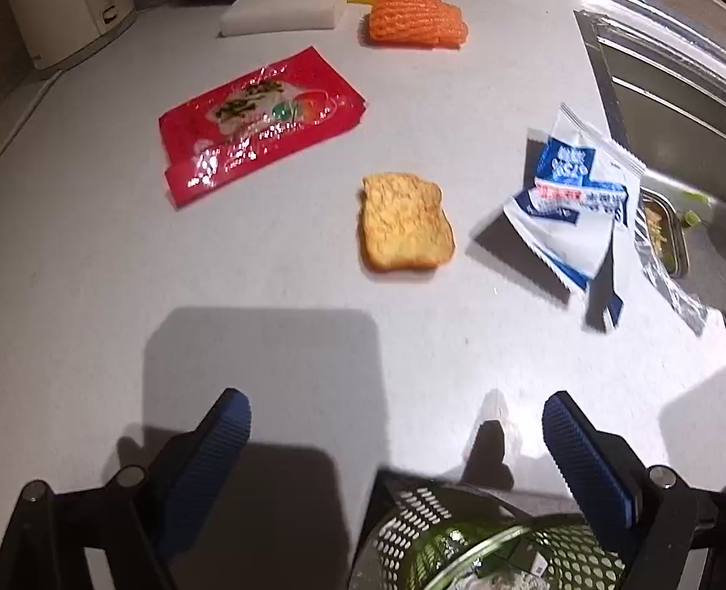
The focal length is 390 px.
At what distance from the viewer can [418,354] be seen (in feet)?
0.490

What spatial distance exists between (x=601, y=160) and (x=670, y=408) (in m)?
0.133

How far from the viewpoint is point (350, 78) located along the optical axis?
228mm

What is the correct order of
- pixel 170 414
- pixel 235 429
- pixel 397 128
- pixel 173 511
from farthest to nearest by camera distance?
pixel 397 128, pixel 170 414, pixel 235 429, pixel 173 511

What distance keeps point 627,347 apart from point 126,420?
0.733ft

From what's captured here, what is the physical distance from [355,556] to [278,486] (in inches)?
1.51

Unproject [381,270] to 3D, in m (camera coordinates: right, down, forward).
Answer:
(0.008, -0.011, 0.166)

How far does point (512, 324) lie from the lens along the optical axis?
15.3 centimetres

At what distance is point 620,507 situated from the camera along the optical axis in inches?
2.31

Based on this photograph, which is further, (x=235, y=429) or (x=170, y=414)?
(x=170, y=414)

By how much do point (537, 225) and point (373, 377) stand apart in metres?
0.090

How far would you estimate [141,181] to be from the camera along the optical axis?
196 mm

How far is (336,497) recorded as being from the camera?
0.417ft

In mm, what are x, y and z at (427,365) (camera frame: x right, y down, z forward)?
(25, 27, 147)

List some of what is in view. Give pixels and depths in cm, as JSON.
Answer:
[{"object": "red snack wrapper", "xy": [260, 120], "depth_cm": 19.8}, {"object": "white block", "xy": [283, 11], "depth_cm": 25.5}, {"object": "crumpled blue-and-white wrapper", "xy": [576, 206], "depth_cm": 16.0}]

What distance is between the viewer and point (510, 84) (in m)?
0.226

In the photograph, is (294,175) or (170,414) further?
(294,175)

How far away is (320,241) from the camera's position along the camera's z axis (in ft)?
0.566
